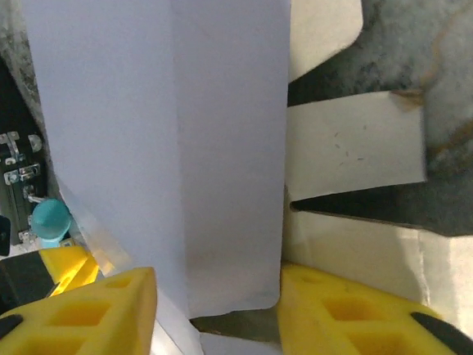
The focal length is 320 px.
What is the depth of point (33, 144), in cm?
38.4
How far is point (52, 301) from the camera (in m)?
0.071
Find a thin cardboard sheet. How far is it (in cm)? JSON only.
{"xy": [361, 141], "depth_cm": 7.5}
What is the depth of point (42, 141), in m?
0.395
